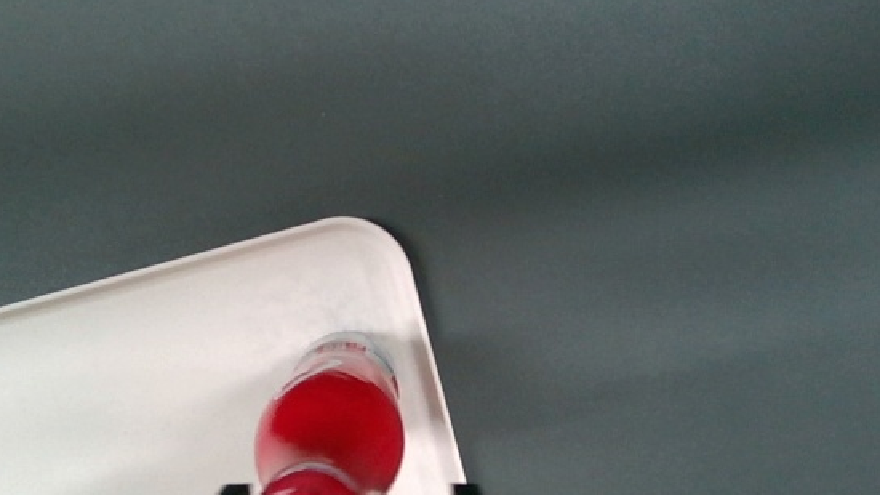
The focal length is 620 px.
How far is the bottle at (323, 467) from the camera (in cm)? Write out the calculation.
Physical size ≈ 4.1 cm
Endpoints: (257, 440), (382, 492)
Apparent size = √((382 − 257)² + (492 − 440)²) = 135 px
Distance from the camera = focal length × physical size / apparent size = 620 × 4.1 / 135 = 18.8 cm
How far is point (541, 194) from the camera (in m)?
0.314
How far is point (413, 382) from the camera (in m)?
0.317
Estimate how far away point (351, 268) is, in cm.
31.3
